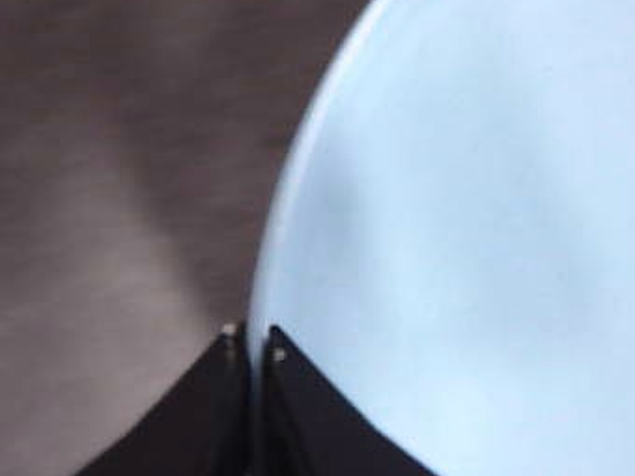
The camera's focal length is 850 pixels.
Q: How much distance separates the camera from the spot at pixel (167, 432)? No need to be exact.
A: ~97 mm
Q: What depth does the camera see the spot at pixel (423, 213) at? No need to be exact.
A: ~160 mm
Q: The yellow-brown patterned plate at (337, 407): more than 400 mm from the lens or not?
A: I can't spot any yellow-brown patterned plate.
Q: Is a plate visible?
A: Yes
